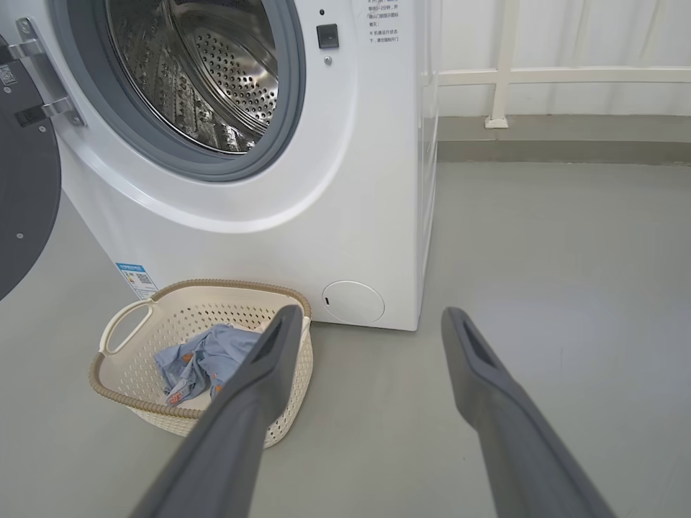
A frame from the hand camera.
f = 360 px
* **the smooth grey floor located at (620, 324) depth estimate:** 56.3cm.
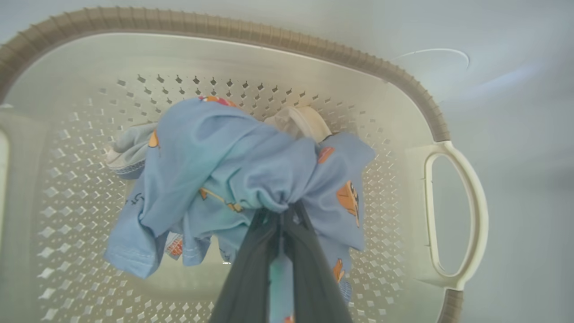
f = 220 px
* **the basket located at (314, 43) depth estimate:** 15.3cm.
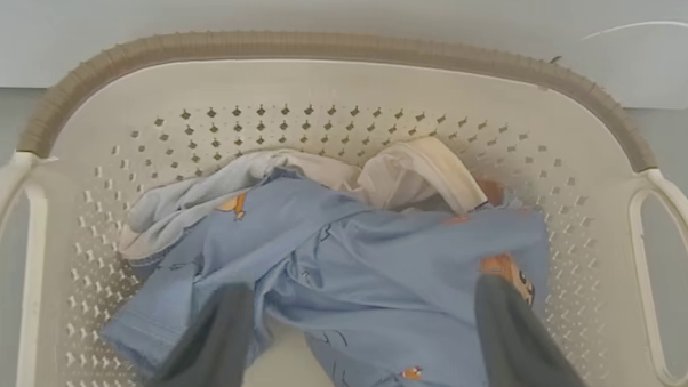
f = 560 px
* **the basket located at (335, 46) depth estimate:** 26.3cm.
